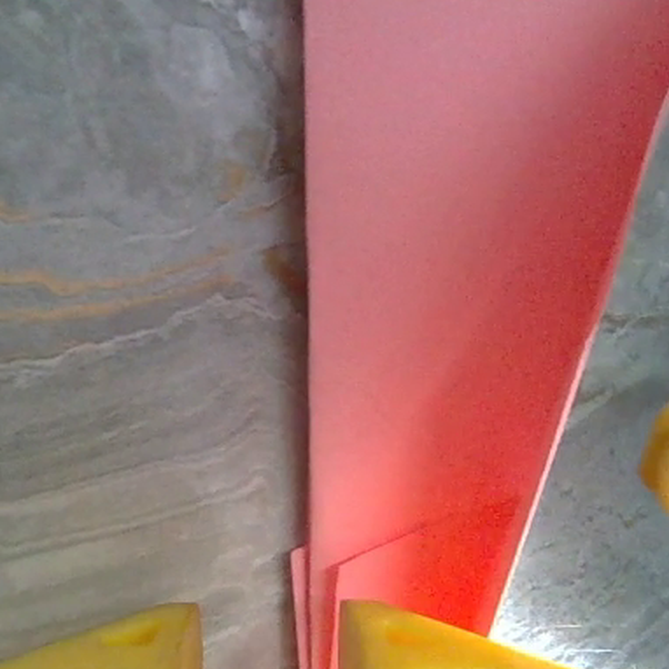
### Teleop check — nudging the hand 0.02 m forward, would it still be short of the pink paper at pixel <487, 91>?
yes

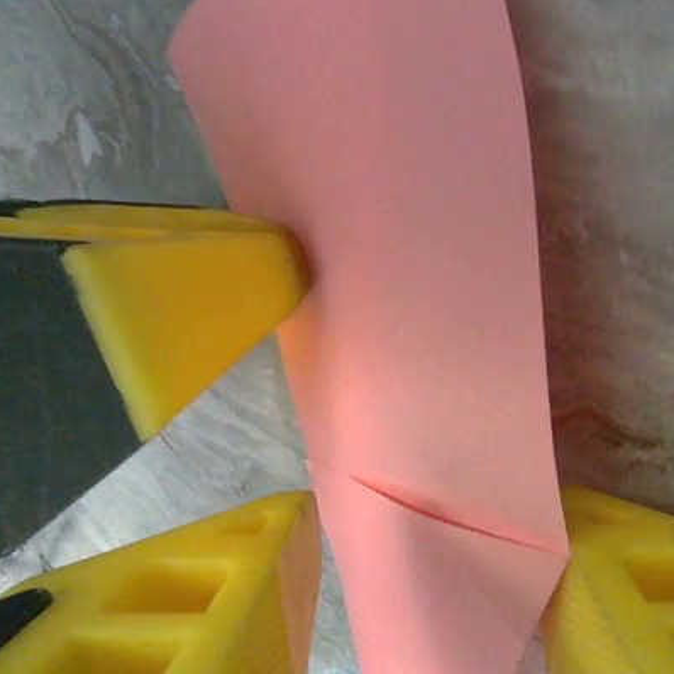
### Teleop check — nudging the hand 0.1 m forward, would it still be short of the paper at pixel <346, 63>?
no

